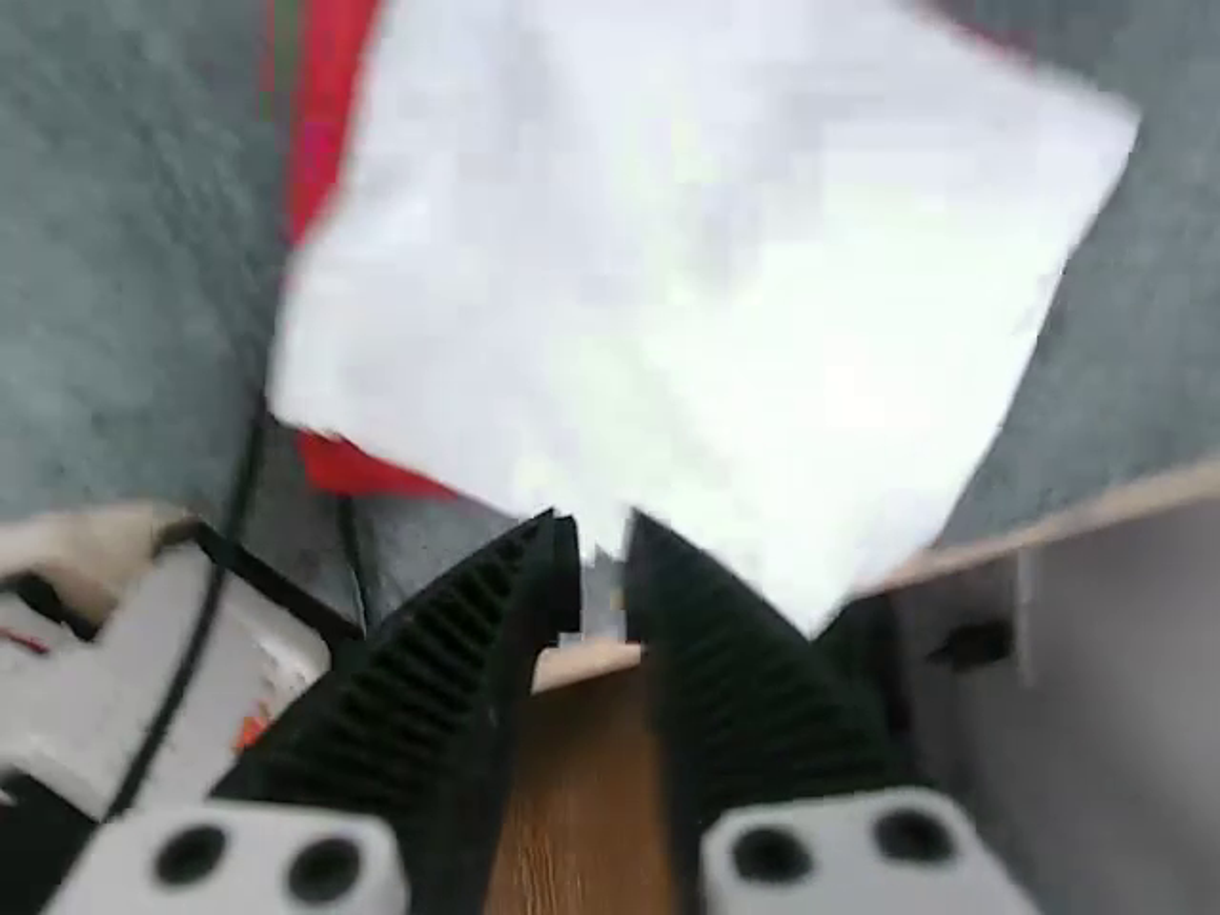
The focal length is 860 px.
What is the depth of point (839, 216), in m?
0.230
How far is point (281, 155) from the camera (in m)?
0.223
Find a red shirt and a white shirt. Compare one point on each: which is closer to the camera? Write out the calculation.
Red shirt: at (319, 77), depth ≈ 20.6 cm
White shirt: at (706, 288), depth ≈ 23.4 cm
Depths: 20.6 < 23.4
Closer to the camera: red shirt
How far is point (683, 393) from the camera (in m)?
0.243
